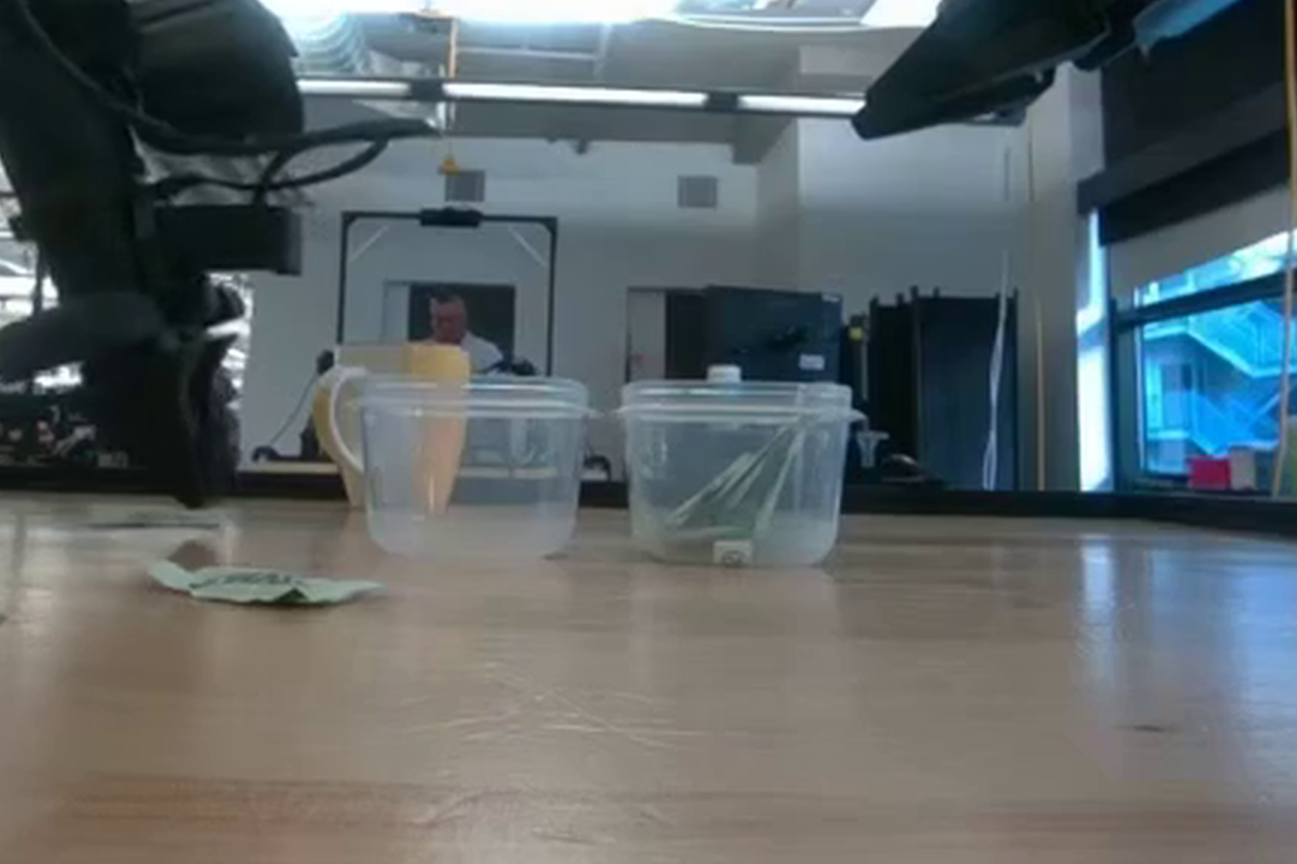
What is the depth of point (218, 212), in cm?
42.6
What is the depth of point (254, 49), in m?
0.439
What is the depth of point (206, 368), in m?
0.476
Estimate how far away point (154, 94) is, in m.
0.428
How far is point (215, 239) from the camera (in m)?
0.427
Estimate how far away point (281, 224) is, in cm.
43.1
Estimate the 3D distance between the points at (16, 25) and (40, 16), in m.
0.011
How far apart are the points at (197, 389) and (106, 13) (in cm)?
17.4
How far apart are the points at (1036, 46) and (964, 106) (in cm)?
5.5
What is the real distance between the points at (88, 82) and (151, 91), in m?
0.026
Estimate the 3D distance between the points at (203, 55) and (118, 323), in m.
0.140
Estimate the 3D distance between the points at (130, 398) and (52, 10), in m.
0.177
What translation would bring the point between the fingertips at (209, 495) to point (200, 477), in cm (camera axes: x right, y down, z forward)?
0.3, -1.1, -2.3
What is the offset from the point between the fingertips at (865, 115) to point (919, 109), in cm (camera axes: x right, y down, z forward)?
2.6, -0.6, 1.2
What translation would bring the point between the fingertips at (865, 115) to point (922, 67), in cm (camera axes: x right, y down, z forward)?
1.2, -1.1, -2.6
